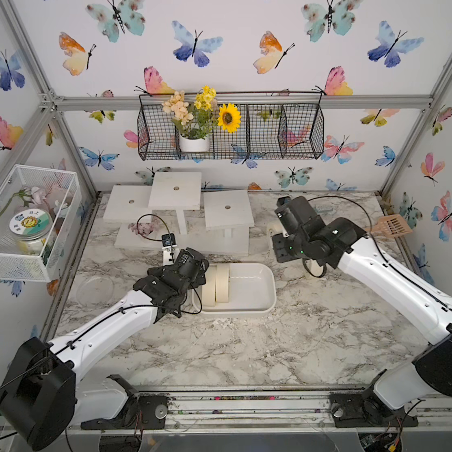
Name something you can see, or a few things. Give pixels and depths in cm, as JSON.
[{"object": "aluminium base rail", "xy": [448, 413], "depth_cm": 75.8}]
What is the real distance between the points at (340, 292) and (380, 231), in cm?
30.9
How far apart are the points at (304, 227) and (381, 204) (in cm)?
80.5
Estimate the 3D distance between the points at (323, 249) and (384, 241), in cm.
68.3
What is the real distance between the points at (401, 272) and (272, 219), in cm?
69.2
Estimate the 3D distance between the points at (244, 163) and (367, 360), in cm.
76.2
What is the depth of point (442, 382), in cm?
45.2
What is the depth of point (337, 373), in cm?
81.7
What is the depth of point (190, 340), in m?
0.871
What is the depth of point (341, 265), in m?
0.532
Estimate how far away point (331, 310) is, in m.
0.928
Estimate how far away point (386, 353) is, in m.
0.845
